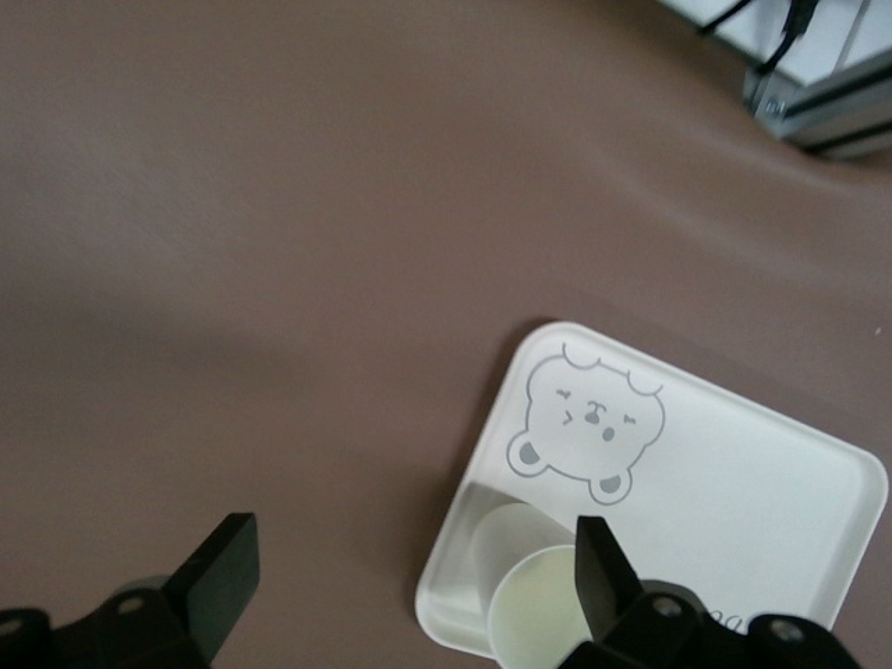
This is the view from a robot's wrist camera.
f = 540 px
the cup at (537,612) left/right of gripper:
Right.
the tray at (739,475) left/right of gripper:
Right.
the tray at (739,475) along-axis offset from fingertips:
212 millimetres.
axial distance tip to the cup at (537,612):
96 millimetres.
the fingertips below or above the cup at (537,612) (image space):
Above.
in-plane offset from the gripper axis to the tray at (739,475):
Right: 214 millimetres and down: 52 millimetres.
